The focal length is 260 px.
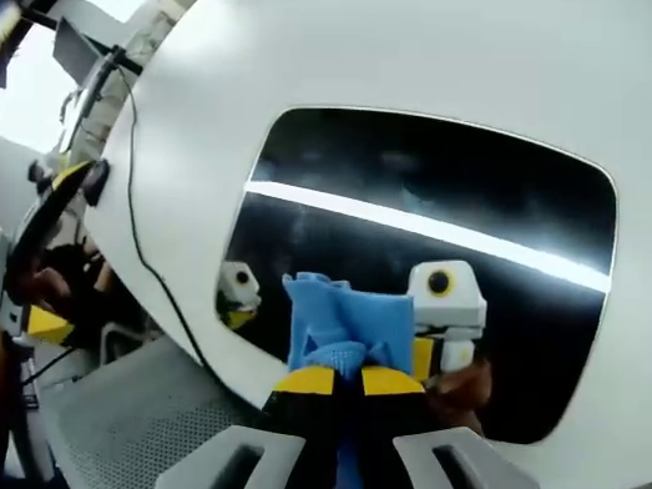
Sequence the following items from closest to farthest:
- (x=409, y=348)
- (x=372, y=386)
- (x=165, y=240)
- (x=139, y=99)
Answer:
1. (x=372, y=386)
2. (x=409, y=348)
3. (x=165, y=240)
4. (x=139, y=99)

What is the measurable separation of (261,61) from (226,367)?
0.885ft

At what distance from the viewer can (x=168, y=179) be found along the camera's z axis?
231 mm

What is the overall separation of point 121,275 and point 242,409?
0.243 metres

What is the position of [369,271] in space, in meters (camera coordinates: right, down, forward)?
(0.022, 0.014, 0.133)

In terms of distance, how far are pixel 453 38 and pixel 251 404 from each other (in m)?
0.306

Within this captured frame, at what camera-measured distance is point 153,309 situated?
21.7 centimetres

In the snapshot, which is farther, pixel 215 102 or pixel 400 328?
pixel 215 102

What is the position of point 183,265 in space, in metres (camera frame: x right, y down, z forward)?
(-0.120, 0.017, 0.199)

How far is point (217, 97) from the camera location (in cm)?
22.1

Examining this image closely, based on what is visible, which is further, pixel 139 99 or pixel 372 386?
pixel 139 99

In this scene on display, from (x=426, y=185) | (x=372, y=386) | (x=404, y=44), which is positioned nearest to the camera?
(x=372, y=386)

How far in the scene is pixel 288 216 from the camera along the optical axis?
0.517 ft

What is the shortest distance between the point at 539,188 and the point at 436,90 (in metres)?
0.086

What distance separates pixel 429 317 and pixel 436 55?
0.171 metres

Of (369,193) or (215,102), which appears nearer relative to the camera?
(369,193)

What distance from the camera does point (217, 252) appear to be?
18.3cm

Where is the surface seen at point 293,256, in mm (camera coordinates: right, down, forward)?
(-19, 7, 152)

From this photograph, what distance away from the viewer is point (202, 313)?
0.183 metres

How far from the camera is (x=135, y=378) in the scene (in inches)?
5.93

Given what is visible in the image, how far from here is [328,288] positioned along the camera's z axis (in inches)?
4.75

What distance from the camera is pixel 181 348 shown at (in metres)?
0.197

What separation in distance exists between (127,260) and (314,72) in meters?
0.293
